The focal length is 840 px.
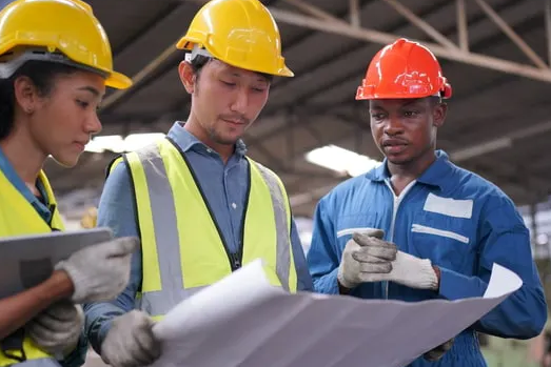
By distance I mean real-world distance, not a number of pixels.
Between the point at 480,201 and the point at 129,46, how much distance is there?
7091 millimetres

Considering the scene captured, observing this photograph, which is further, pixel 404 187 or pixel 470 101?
pixel 470 101

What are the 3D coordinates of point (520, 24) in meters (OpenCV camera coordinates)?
(2.80, -1.81, 9.53)

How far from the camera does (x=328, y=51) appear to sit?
991cm

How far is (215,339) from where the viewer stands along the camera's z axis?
135 cm

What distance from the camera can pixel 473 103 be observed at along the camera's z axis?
11.6m

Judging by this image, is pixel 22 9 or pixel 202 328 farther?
pixel 22 9

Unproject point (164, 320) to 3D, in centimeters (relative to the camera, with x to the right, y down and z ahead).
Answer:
(-18, 22, 135)

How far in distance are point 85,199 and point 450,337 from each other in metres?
15.2

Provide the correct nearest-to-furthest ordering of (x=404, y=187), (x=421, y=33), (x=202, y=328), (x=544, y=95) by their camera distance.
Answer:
(x=202, y=328) < (x=404, y=187) < (x=421, y=33) < (x=544, y=95)

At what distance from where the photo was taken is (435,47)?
8.03 metres

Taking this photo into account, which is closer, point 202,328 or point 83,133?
point 202,328

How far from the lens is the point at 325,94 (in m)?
11.4

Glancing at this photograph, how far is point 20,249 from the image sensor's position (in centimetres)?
129

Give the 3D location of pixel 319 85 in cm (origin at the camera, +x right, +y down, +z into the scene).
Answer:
(59, -129, 1112)

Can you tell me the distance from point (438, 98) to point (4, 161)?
53.0 inches

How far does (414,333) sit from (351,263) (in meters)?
0.45

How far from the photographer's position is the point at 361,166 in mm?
12712

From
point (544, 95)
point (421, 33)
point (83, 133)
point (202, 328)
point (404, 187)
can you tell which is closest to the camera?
point (202, 328)

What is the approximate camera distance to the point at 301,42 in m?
9.53

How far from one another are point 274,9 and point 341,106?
457cm

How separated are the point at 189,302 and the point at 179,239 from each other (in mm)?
392

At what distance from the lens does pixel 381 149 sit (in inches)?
96.3
